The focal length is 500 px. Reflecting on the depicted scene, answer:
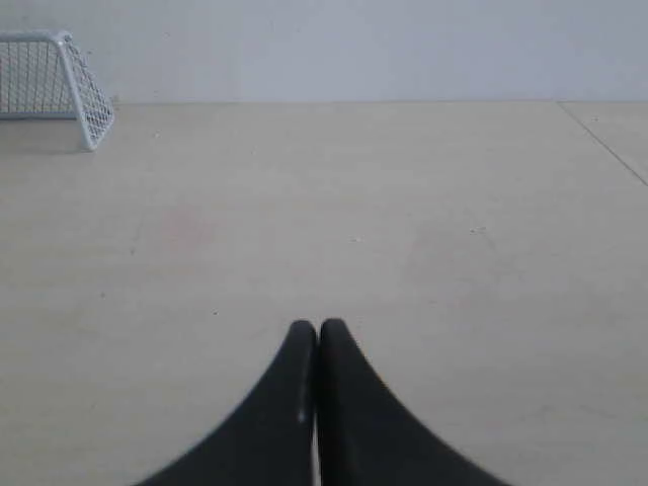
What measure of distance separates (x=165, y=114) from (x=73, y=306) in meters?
0.330

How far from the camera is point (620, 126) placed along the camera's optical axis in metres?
0.620

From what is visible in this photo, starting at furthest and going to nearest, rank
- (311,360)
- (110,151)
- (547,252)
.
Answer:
(110,151) → (547,252) → (311,360)

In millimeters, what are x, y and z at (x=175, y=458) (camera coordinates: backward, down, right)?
(-274, 128, -80)

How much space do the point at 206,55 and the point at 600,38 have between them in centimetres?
49.5

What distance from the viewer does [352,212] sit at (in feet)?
1.518

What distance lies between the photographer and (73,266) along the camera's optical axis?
39.8 cm

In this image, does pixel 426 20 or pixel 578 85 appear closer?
pixel 426 20

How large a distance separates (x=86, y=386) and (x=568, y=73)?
65.6cm

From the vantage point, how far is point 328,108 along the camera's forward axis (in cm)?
65.0

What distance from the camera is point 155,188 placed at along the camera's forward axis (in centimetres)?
49.1

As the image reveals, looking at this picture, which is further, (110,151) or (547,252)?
(110,151)

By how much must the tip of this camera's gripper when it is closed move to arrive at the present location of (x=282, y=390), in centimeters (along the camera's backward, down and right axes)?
(3.6, -0.4, -0.6)

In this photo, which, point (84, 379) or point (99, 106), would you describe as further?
point (99, 106)

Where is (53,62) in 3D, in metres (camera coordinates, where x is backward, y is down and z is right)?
(-0.581, -0.185, -0.311)

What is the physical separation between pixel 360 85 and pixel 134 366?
18.16 inches

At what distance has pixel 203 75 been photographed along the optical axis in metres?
0.634

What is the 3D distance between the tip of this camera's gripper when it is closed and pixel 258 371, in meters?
0.214

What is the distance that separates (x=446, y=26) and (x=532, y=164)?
0.204 metres

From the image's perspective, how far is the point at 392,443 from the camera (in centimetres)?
6.9

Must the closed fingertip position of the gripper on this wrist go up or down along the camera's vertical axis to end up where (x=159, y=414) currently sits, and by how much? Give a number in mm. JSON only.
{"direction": "down", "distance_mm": 81}

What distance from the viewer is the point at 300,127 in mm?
605

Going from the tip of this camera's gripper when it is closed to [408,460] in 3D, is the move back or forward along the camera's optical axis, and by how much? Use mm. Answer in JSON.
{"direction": "back", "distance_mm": 56}

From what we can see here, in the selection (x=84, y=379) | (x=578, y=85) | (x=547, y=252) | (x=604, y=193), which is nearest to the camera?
(x=84, y=379)

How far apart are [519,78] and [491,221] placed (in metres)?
0.299

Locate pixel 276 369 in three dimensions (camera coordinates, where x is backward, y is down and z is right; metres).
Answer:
(-0.091, 0.027, -0.008)

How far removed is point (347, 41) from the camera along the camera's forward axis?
2.020ft
